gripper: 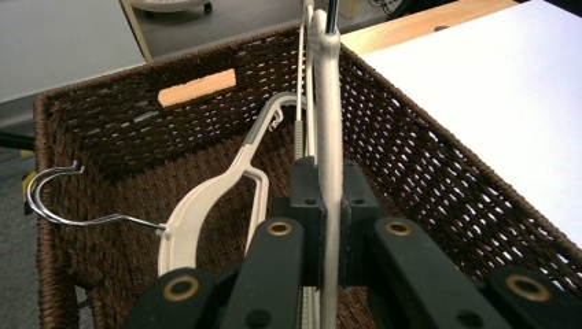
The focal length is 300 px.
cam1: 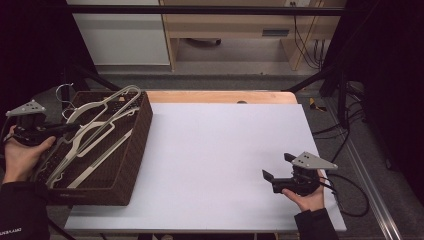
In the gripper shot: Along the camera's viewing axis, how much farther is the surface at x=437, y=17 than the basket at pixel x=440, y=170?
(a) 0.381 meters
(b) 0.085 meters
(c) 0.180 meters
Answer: (a)
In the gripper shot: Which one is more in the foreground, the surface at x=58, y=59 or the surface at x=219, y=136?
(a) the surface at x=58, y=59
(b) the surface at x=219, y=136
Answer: (b)
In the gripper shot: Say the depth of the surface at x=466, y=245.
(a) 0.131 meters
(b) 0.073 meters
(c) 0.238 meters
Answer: (c)
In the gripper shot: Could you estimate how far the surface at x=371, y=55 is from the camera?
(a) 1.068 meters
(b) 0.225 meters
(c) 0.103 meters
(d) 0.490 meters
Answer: (d)
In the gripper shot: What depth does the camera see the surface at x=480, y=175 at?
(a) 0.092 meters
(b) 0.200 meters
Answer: (b)
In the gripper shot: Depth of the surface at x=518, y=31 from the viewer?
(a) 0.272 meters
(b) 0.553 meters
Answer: (b)
